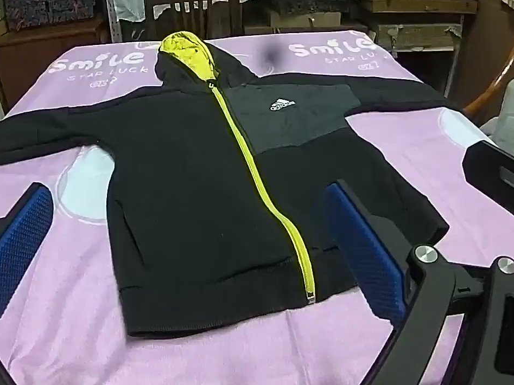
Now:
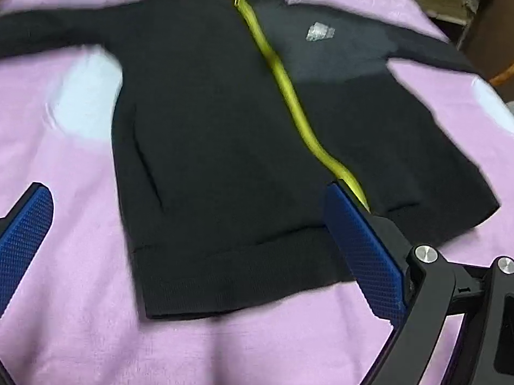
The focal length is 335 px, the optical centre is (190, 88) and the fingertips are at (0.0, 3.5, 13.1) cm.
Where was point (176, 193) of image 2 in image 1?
[154, 252]
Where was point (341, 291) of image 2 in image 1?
[290, 316]
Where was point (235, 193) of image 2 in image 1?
[198, 248]
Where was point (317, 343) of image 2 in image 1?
[269, 357]
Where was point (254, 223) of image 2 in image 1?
[211, 269]
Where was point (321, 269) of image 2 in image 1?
[268, 301]
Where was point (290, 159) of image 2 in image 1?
[249, 217]
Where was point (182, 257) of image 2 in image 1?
[154, 295]
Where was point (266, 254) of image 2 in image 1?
[220, 291]
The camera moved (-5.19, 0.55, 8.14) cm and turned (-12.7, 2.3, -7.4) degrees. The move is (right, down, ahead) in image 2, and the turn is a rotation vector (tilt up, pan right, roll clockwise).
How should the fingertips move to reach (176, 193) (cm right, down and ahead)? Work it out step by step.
Match in image 1: (154, 252)
Lens distortion: too large to triangulate
Depth: about 23.1 cm
Right of the camera: about -1.0 cm
Down from the camera: about 7.5 cm
From the fingertips = (right, down, depth) - fingertips = (-1.0, 7.5, 23.1) - (0.0, 3.5, 13.1) = (-1.0, 4.0, 10.0) cm
If I closed now, would that point be between the fingertips? no
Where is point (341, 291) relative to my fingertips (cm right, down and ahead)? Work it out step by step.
Match in image 1: (290, 316)
Lens distortion: too large to triangulate
Depth: about 18.1 cm
Right of the camera: about 10.3 cm
Down from the camera: about 13.9 cm
From the fingertips = (right, down, depth) - fingertips = (10.3, 13.9, 18.1) - (0.0, 3.5, 13.1) = (10.3, 10.4, 5.0) cm
If I closed now, would that point be between the fingertips? no
